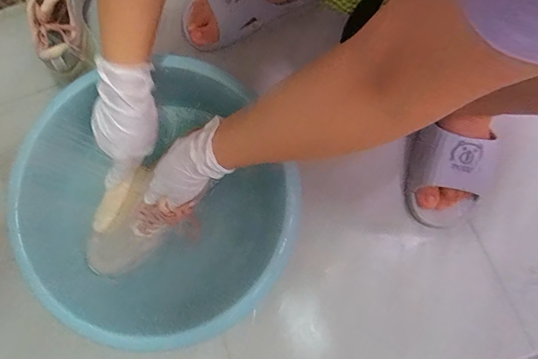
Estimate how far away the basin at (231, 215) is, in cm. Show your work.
Opposite edges: (158, 56), (158, 349)
True span ≈ 39.1 cm
Span in pixels = 349 - 56 = 293 px
Focal length ≈ 350 px
Distance from the camera = focal length · true span / span in pixels = 350 · 39.1 / 293 = 46.7 cm
